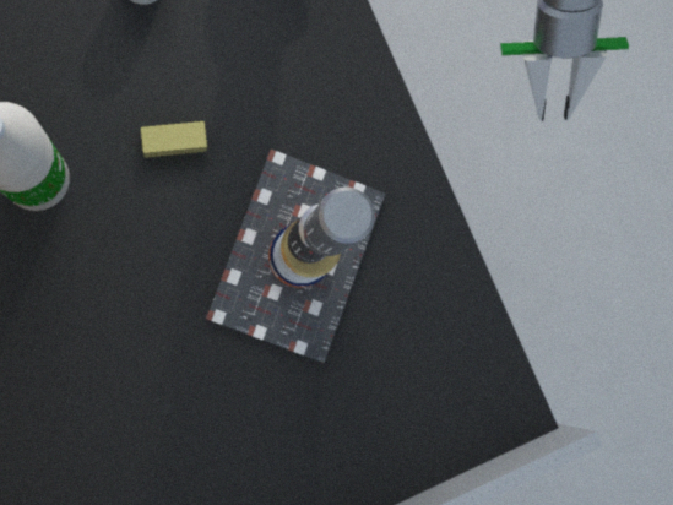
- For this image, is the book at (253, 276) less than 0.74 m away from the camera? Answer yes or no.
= no
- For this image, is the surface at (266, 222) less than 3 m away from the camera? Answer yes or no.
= yes
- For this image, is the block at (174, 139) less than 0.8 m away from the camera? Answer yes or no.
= no
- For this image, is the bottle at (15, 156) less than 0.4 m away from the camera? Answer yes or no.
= no
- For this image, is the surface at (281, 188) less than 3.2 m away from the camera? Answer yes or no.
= yes
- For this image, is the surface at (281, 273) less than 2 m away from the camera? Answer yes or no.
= yes
